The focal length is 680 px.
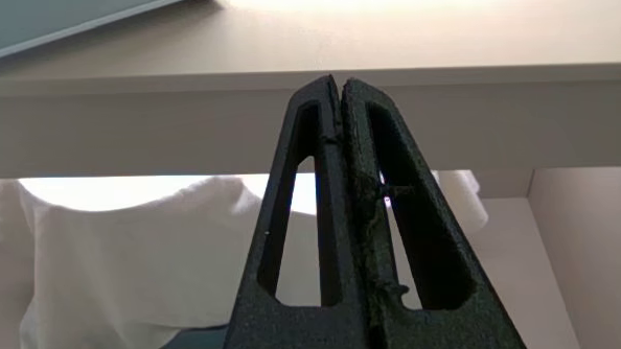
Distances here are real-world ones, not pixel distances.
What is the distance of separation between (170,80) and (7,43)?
11.5cm

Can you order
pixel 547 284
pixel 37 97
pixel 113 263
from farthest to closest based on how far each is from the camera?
1. pixel 547 284
2. pixel 113 263
3. pixel 37 97

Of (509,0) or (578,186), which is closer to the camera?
(509,0)

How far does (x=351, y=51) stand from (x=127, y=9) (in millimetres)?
168

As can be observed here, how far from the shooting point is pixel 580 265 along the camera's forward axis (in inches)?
33.50

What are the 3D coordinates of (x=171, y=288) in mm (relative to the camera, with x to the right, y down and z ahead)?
(-157, 128, 772)

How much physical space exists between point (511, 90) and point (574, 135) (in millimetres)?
70

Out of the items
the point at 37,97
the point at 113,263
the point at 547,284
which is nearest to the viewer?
the point at 37,97

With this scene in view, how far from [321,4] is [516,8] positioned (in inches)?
5.73

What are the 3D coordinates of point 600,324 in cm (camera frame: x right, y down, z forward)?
(33.1, 17.1, 80.5)

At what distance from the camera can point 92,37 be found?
48.7 centimetres

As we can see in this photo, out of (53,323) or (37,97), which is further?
(53,323)

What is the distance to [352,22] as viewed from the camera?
0.497 metres

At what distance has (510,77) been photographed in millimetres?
461

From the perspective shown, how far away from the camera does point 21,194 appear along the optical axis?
75.9cm

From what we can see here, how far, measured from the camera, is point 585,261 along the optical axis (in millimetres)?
835

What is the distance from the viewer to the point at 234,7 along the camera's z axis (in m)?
0.513

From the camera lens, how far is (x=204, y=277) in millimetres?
761

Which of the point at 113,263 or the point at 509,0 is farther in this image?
the point at 113,263

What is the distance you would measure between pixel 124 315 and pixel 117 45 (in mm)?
409

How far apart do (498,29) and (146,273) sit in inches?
18.42

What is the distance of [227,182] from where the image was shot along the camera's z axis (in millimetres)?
722

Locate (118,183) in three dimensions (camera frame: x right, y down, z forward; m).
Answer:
(-0.208, 0.009, 0.732)
